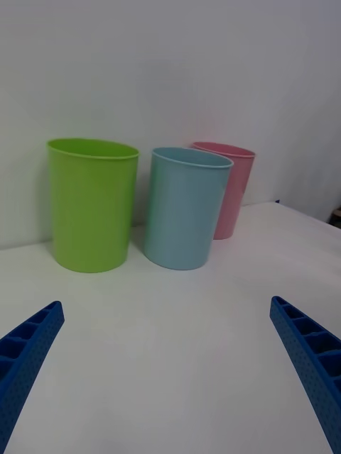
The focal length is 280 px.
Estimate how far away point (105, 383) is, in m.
0.32
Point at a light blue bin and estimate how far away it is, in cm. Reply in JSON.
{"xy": [187, 208], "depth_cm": 49.4}
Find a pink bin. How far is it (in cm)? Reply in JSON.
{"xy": [234, 186], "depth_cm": 63.3}
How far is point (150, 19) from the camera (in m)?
0.51
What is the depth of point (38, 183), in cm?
52.6
